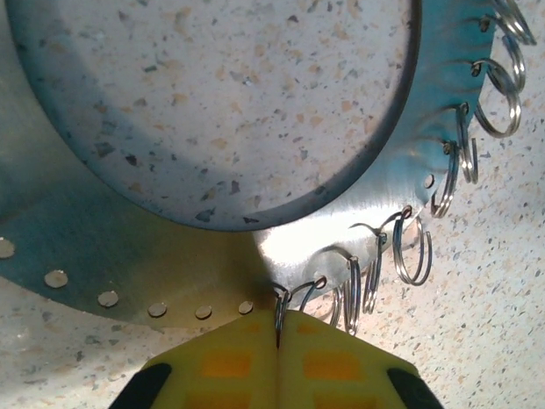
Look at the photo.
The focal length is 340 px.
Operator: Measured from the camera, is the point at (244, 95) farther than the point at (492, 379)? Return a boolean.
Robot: False
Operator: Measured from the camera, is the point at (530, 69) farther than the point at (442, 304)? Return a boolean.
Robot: False
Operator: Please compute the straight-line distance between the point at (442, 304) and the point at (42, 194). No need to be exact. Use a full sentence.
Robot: Between the point at (442, 304) and the point at (42, 194), the distance is 0.14m.
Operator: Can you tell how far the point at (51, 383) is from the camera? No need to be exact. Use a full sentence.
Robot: The distance from the camera to the point at (51, 383) comes out to 0.08m.
